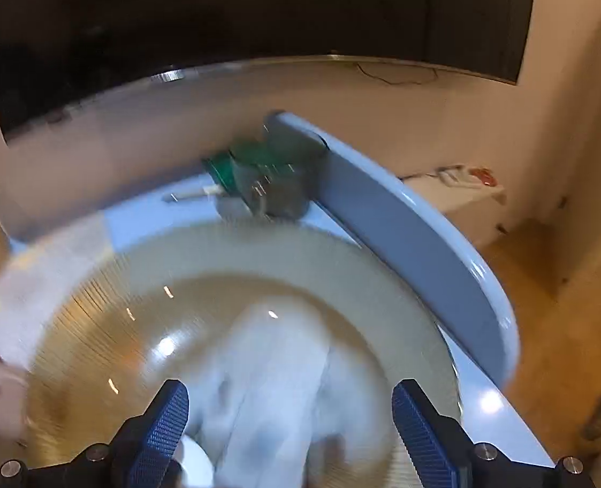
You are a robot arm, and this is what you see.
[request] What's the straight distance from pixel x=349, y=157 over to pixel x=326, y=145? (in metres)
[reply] 0.030 m
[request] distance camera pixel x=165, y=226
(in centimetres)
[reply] 35.5 cm
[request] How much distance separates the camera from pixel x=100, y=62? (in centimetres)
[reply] 23.7 cm
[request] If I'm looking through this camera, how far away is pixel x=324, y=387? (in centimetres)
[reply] 22.4 cm
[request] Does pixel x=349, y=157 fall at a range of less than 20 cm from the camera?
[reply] no
